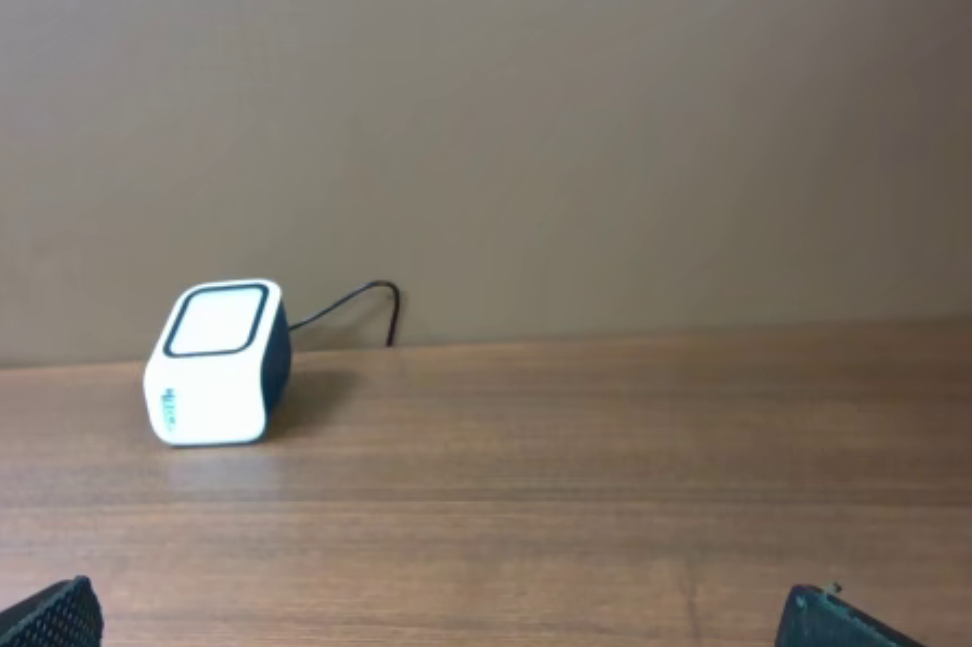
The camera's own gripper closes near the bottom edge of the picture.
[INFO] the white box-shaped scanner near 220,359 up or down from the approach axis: down
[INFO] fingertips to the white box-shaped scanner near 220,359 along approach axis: 38.3 cm
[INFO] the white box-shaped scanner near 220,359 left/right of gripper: left
